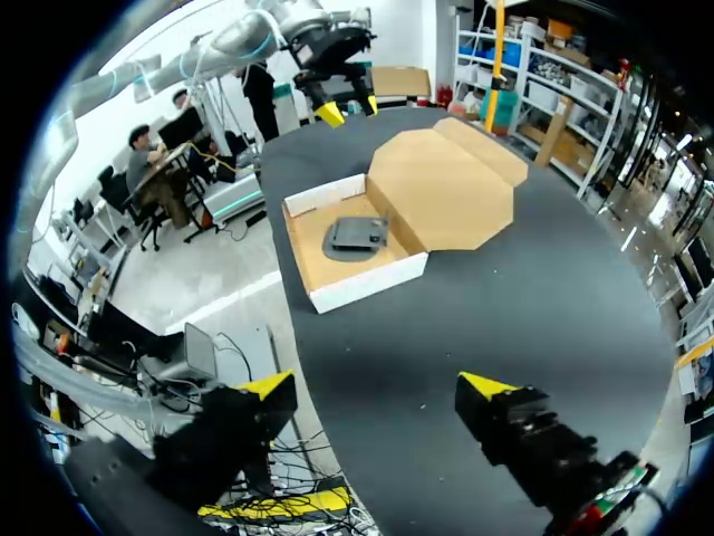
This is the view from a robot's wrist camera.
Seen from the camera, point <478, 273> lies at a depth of 30.1cm.
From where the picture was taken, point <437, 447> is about 19.3cm away.
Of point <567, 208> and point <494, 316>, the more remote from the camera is point <567, 208>.
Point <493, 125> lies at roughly 199.5cm from the camera.
